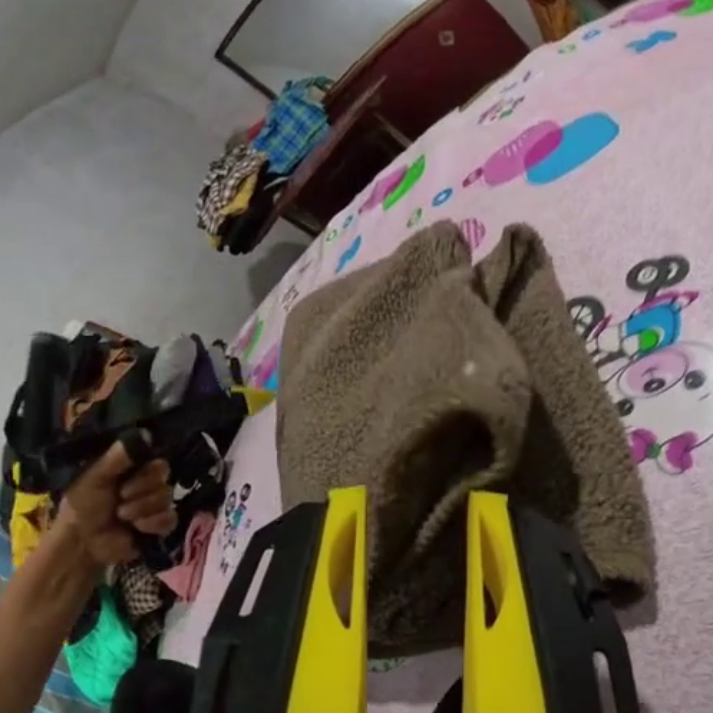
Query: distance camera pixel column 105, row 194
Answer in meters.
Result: 2.686 meters.
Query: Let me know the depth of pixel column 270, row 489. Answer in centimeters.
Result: 61.0 centimeters.
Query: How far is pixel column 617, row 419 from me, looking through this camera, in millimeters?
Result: 205 millimeters.
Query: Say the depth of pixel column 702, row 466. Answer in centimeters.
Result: 16.1 centimeters.
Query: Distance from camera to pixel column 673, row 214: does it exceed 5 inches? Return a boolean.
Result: True
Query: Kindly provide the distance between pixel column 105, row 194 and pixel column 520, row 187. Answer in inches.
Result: 125.7 inches.
